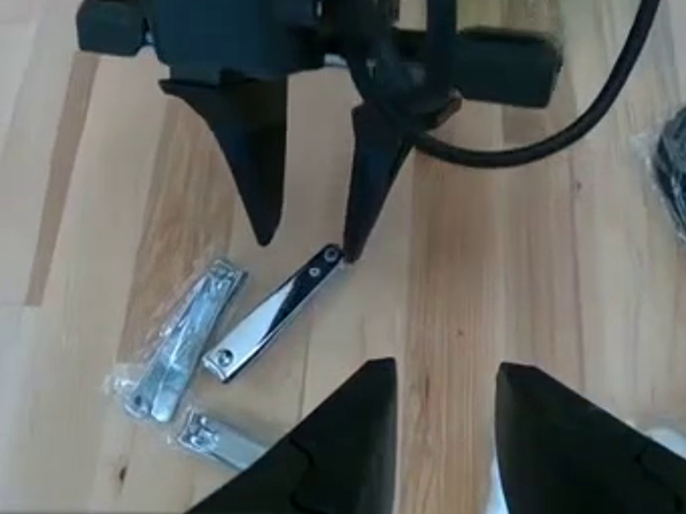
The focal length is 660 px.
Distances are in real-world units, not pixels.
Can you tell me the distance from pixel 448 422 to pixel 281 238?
117mm

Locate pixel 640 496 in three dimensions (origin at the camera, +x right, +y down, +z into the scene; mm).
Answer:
(28, 23, 60)

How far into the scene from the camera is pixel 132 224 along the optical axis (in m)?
0.334

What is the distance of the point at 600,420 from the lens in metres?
0.078

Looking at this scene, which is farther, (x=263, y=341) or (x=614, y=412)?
(x=263, y=341)

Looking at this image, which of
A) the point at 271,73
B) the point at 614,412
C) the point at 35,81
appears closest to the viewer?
the point at 271,73

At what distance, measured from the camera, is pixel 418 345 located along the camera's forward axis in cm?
28.9

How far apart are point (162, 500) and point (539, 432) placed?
0.240 m

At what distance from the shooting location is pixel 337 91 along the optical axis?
1.132 ft

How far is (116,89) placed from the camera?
1.201 ft

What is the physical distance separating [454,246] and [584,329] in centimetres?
6.9

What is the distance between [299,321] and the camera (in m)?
0.302

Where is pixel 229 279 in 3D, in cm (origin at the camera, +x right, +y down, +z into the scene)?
(-5.2, 1.0, 30.6)

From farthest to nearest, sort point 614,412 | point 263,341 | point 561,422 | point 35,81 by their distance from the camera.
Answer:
point 35,81
point 263,341
point 614,412
point 561,422

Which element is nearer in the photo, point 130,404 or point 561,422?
point 561,422

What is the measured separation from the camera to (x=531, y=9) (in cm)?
34.6

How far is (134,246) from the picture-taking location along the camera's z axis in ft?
1.079

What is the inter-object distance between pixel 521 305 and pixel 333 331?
8.5 cm

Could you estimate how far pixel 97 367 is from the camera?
30.9 cm

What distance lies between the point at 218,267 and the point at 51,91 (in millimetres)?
153

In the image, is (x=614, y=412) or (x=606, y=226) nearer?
(x=614, y=412)

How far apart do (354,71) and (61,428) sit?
0.674 ft

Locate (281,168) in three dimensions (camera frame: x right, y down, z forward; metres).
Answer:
(-0.026, -0.038, 0.289)
